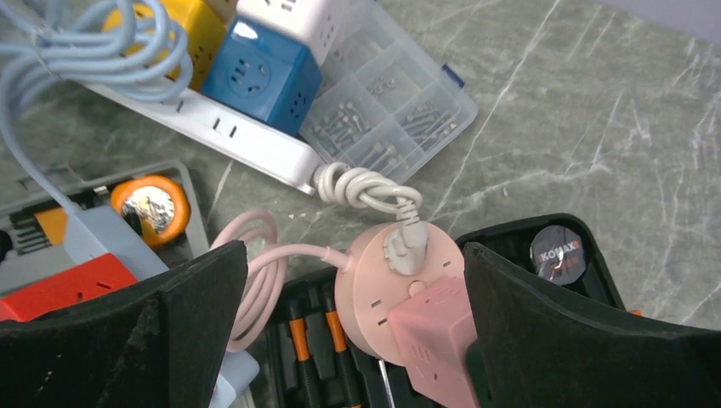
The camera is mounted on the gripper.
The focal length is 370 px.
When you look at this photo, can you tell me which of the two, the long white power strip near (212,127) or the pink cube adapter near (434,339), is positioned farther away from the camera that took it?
The long white power strip.
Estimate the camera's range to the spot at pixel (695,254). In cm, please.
Approximately 37 cm.
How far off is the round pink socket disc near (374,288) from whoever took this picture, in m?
Approximately 0.24 m.
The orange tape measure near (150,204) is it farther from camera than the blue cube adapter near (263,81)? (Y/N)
Y.
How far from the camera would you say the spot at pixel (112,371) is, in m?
Approximately 0.07 m.
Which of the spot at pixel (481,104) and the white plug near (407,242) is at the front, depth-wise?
The white plug near (407,242).
